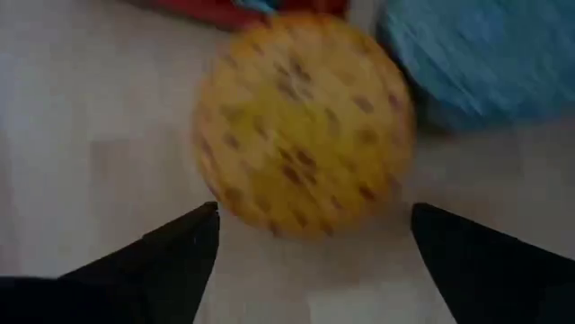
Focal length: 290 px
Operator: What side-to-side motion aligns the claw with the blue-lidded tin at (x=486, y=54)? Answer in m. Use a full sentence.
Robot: The lateral move that lines the hand up with the blue-lidded tin at (x=486, y=54) is 0.037 metres to the right.
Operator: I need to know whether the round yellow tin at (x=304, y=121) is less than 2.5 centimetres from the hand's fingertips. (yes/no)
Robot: no
